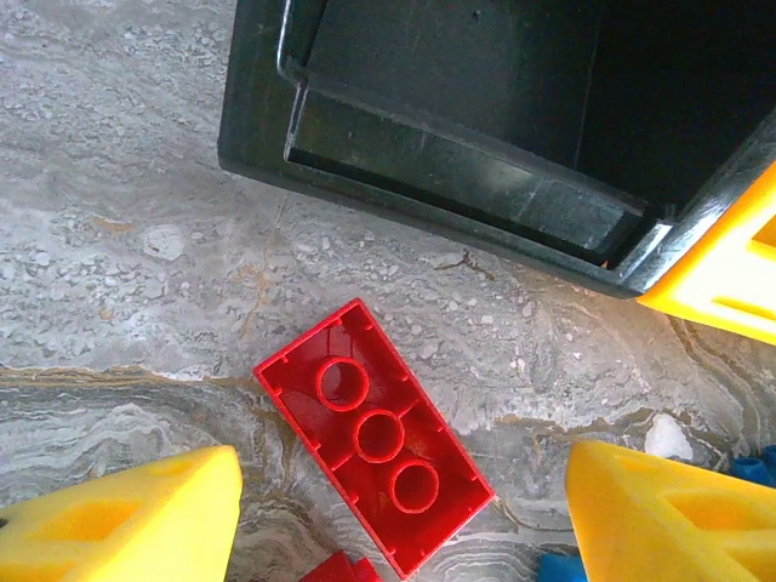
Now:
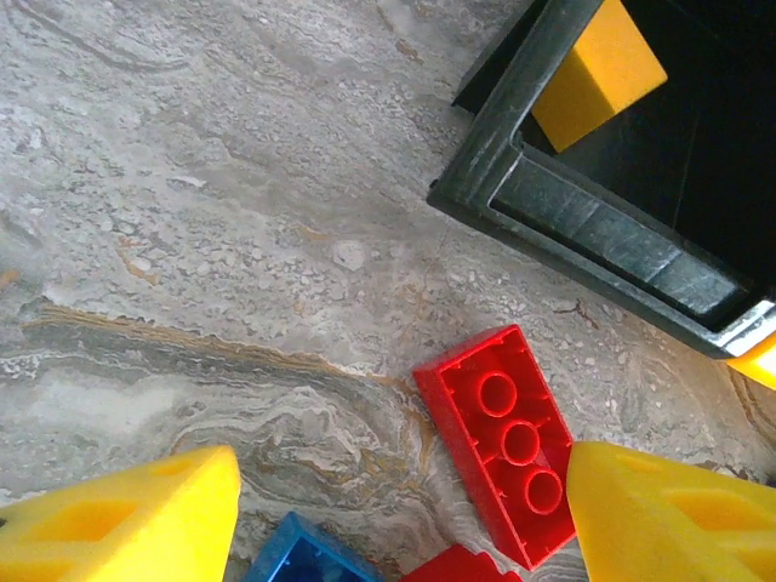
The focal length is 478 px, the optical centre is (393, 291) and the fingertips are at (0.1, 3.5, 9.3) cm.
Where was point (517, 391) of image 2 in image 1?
[369, 376]
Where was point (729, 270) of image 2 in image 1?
[614, 193]
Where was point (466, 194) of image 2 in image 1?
[251, 149]
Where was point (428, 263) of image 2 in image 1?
[267, 237]
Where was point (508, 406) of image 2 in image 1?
[359, 396]
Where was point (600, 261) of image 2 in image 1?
[451, 205]
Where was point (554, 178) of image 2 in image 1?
[360, 112]
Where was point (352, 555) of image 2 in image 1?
out of view
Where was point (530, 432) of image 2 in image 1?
[391, 421]
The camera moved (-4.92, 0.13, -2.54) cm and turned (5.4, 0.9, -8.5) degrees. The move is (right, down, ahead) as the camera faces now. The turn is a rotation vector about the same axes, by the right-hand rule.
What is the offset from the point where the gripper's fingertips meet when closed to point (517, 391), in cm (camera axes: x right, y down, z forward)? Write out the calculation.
In image 1: (369, 376)
Lens distortion: small
With the camera's turn undone = (369, 376) rotated by (-5.4, -0.9, 8.5) degrees = (345, 418)
Parallax in x = 345 - 517 = -172 px
Pixels from centre = 345 - 393 = -48 px
Depth = (focal length * move right - pixels from centre * move ahead) / parallax = (478 * (-4.92) - (-48) * (-2.54)) / (-172) = (-2351.76 - 121.92) / (-172) = -2473.68 / (-172) = 14.4 cm
Right of the camera = (x - centre x) * depth / focal length = (517 - 393) * 14.4 / 478 = 3.7 cm
Down from the camera = (y - centre y) * depth / focal length = (391 - 291) * 14.4 / 478 = 3.0 cm
From the fingertips = (right, down, depth) - fingertips = (3.7, 3.0, 14.4) - (0.1, 3.5, 9.3) = (3.6, -0.5, 5.1) cm
Between the fingers? no
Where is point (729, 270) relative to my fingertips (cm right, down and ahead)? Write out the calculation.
In image 1: (614, 193)
Lens distortion: small
With the camera's turn undone = (614, 193) rotated by (-5.4, -0.9, 8.5) degrees = (611, 272)
Parallax in x = 611 - 729 = -118 px
Pixels from centre = 611 - 393 = 218 px
Depth = (focal length * move right - pixels from centre * move ahead) / parallax = (478 * (-4.92) - 218 * (-2.54)) / (-118) = (-2351.76 - (-553.72)) / (-118) = -1798.04 / (-118) = 15.2 cm
Right of the camera = (x - centre x) * depth / focal length = (729 - 393) * 15.2 / 478 = 10.7 cm
Down from the camera = (y - centre y) * depth / focal length = (270 - 291) * 15.2 / 478 = -0.7 cm
From the fingertips = (right, down, depth) - fingertips = (10.7, -0.7, 15.2) - (0.1, 3.5, 9.3) = (10.6, -4.2, 5.9) cm
Between the fingers? no
